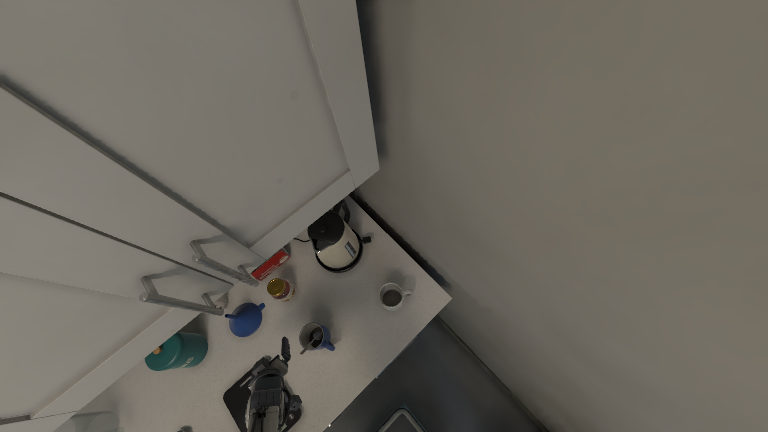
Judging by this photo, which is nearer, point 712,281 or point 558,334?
point 712,281

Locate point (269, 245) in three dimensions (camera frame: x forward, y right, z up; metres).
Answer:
(0.547, -0.215, -0.055)

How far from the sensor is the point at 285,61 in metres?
0.334

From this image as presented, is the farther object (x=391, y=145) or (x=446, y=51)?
(x=391, y=145)

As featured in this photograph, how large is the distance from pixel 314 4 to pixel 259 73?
0.304ft

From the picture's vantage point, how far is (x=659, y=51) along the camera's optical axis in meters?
0.221

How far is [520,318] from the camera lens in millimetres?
790

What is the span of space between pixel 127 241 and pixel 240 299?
803 millimetres

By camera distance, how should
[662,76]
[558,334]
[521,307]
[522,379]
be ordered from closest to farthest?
1. [662,76]
2. [558,334]
3. [521,307]
4. [522,379]

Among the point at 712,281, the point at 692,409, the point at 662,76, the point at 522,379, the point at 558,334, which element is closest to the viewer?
the point at 662,76

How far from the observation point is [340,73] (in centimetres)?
39.0

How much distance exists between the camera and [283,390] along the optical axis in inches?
25.45

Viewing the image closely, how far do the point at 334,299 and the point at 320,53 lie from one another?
852mm

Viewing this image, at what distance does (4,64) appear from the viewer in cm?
19.7

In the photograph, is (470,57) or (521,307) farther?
(521,307)

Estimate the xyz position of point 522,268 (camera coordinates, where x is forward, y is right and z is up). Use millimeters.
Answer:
(601, 285, -108)

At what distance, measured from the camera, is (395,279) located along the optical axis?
3.456 ft

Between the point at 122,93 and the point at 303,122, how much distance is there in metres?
0.199

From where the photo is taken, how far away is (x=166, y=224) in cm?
36.0

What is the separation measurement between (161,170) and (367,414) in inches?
70.24

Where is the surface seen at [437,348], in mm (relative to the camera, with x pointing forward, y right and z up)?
(1771, 325, -804)

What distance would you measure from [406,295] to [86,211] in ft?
2.788

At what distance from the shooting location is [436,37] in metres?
0.376
